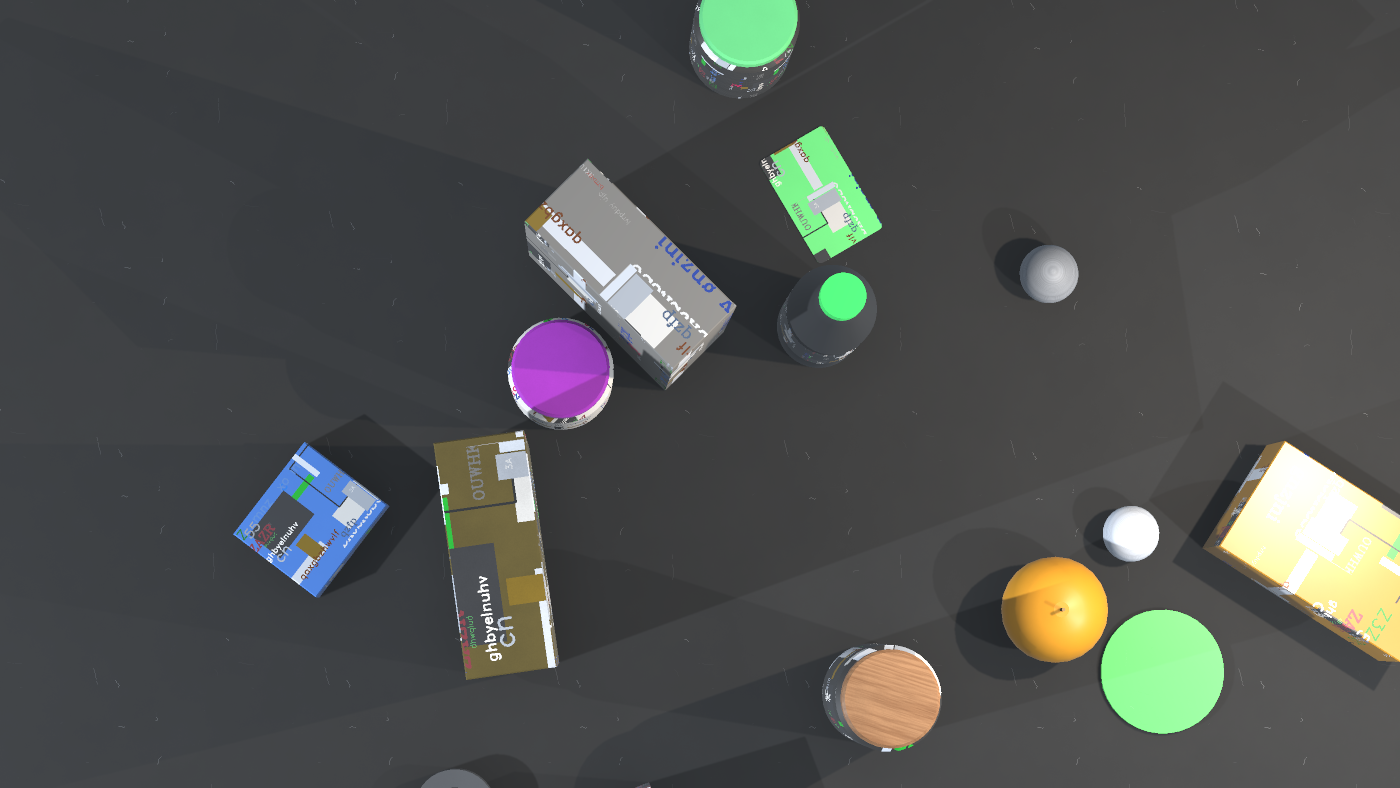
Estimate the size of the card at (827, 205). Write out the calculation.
Physical size ≈ 8.5 cm
Edges: (791, 144), (851, 245)
Size in the image = sqrt((851 - 791)^2 + (245 - 144)^2) = 117 px
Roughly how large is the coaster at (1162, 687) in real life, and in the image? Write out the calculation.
Physical size ≈ 8.7 cm
Edges: (1162, 610), (1162, 732)
Size in the image = 732 - 610 = 122 px
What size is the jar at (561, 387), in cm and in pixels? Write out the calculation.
Physical size ≈ 7.8 cm
Edges: (561, 318), (561, 429)
Size in the image = 429 - 318 = 111 px
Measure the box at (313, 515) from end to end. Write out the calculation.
Physical size ≈ 8.2 cm
Edges: (275, 566), (346, 473)
Size in the image = sqrt((346 - 275)^2 + (566 - 473)^2) = 117 px
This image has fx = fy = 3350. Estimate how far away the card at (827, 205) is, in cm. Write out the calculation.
Distance = focal length * physical size / size in the image = 3350 * 8.5 / 117 = 243.4 cm
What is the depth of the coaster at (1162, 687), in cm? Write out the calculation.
Distance = focal length * physical size / size in the image = 3350 * 8.7 / 122 = 238.9 cm
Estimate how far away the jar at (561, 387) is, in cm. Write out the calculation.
Distance = focal length * physical size / size in the image = 3350 * 7.8 / 111 = 235.4 cm
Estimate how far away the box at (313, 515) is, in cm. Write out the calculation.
Distance = focal length * physical size / size in the image = 3350 * 8.2 / 117 = 234.8 cm
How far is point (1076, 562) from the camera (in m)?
2.359
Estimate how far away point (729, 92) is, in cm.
238.7
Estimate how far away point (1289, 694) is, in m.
2.400
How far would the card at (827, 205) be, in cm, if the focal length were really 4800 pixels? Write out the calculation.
Distance = focal length * physical size / size in the image = 4800 * 8.5 / 117 = 348.7 cm
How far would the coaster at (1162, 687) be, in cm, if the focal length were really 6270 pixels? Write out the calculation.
Distance = focal length * physical size / size in the image = 6270 * 8.7 / 122 = 447.1 cm
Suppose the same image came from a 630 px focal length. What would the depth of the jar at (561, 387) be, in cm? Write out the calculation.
Distance = focal length * physical size / size in the image = 630 * 7.8 / 111 = 44.3 cm
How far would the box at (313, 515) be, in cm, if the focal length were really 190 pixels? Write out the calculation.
Distance = focal length * physical size / size in the image = 190 * 8.2 / 117 = 13.3 cm
